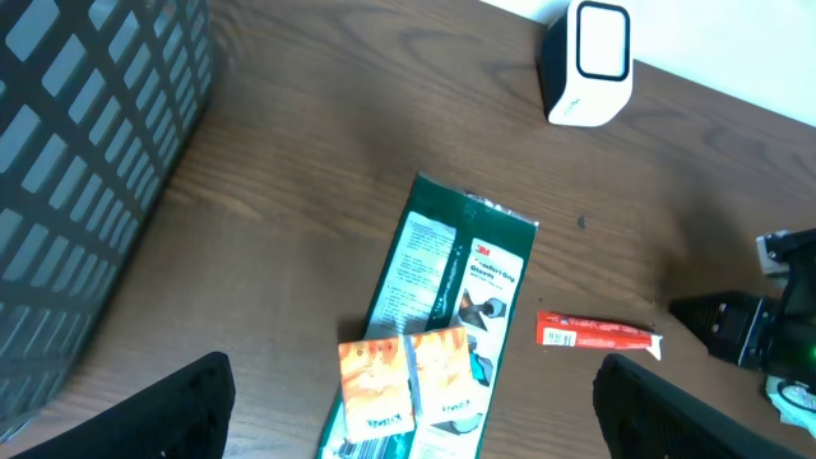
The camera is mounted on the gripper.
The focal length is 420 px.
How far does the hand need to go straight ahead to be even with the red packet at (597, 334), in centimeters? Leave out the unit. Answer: 27.4
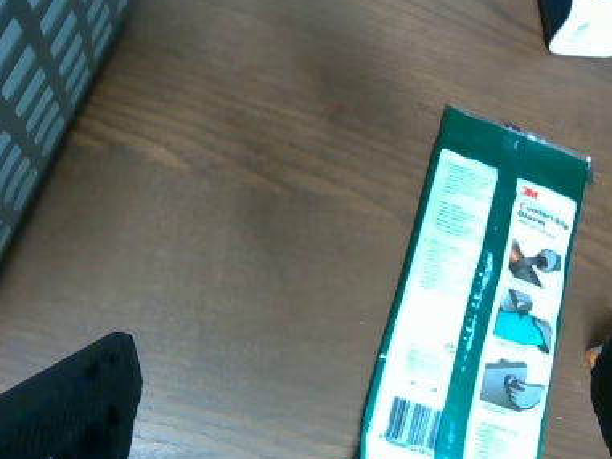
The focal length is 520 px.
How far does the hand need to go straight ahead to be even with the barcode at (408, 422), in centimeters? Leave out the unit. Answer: 18.1
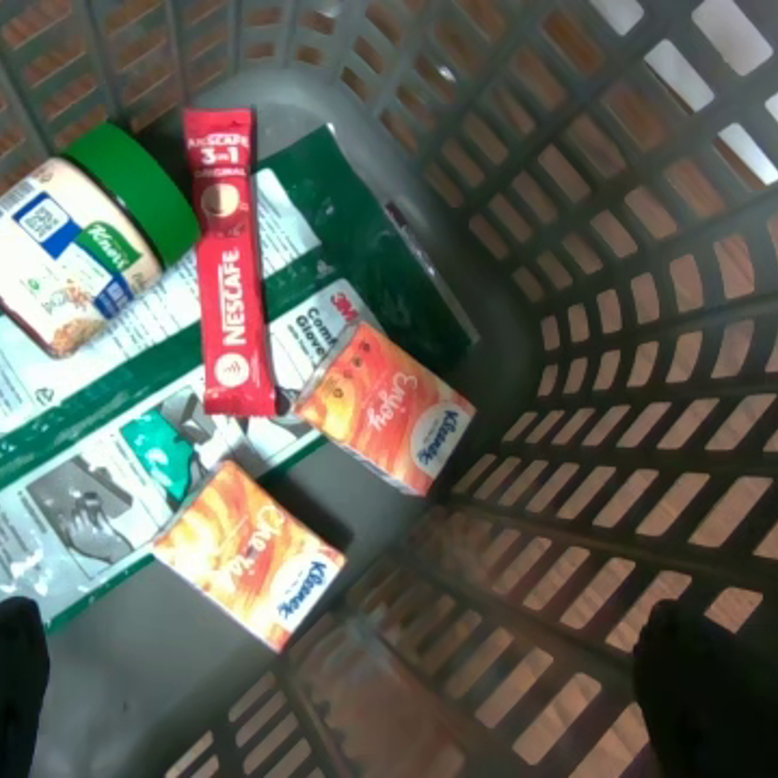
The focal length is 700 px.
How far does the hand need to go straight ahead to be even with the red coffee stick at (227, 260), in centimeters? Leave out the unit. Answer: 26.0
